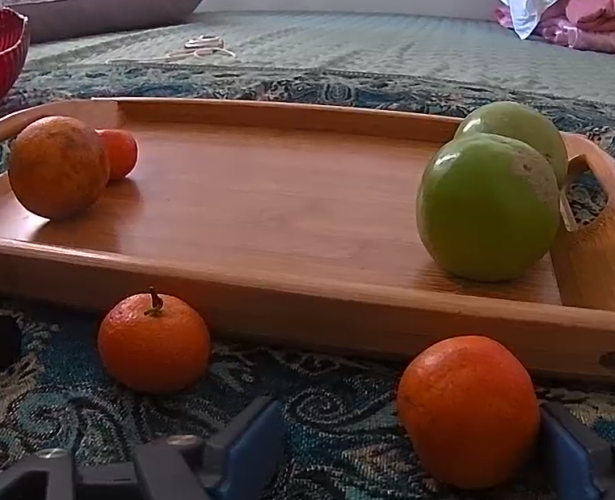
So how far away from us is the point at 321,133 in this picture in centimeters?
42.2 centimetres

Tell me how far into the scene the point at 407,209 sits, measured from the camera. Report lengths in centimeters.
29.8 centimetres

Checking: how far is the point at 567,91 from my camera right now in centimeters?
70.0 centimetres

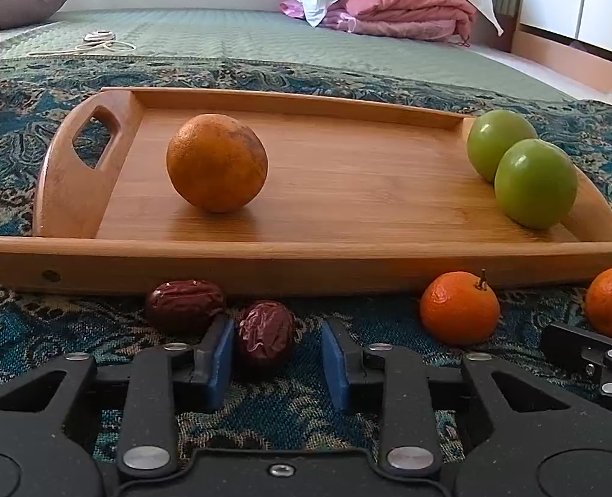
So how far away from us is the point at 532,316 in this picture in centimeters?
20.7 centimetres

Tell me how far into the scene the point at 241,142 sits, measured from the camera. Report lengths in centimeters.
21.2 centimetres

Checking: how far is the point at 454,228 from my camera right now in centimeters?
26.0 centimetres

